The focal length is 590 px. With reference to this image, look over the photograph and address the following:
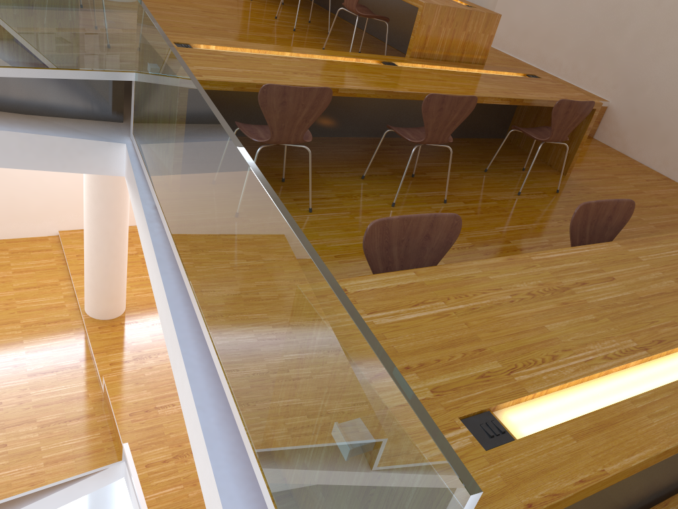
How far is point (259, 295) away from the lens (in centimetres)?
169

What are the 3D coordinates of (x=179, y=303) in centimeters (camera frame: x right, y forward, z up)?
(-72, 265, -22)

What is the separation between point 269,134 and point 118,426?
3.35 m

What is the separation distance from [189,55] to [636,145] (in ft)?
14.2

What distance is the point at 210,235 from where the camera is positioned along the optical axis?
7.00 ft

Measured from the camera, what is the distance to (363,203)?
3.46 metres

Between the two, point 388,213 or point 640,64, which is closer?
point 388,213

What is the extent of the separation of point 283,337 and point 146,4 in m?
4.27

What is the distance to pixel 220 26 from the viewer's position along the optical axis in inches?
188

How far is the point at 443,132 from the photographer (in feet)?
11.2

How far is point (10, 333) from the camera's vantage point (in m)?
6.04

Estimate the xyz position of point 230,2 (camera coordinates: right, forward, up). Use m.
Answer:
(-1.06, 5.71, 2.45)

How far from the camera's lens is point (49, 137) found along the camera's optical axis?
3300 mm

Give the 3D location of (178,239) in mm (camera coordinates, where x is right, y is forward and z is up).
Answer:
(-712, 2605, 66)

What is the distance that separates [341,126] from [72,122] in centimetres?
179

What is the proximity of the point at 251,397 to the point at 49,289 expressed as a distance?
5.78m

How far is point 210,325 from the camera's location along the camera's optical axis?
2191 mm

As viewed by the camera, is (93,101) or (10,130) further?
(93,101)

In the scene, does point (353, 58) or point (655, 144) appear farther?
point (655, 144)

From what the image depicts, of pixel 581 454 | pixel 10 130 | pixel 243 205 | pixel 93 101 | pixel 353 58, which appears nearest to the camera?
pixel 581 454

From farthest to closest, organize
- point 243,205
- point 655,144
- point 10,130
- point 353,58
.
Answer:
1. point 655,144
2. point 353,58
3. point 10,130
4. point 243,205

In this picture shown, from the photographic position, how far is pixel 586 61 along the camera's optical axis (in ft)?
19.2

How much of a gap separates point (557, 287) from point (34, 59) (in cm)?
282
